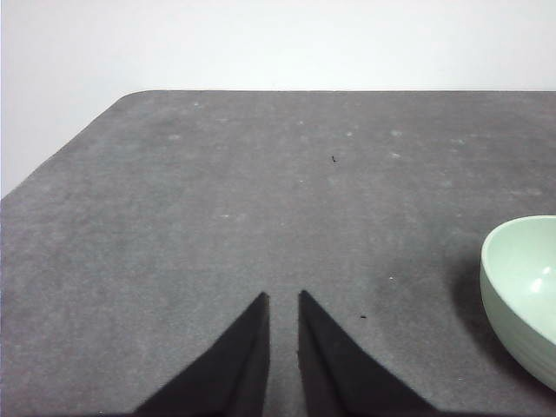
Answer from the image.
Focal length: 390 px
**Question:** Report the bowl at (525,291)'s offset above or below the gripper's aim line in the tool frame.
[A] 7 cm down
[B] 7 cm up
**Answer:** A

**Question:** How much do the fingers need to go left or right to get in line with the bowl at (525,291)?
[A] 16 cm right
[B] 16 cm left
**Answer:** A

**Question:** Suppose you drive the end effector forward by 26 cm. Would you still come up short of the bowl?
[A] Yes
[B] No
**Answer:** B

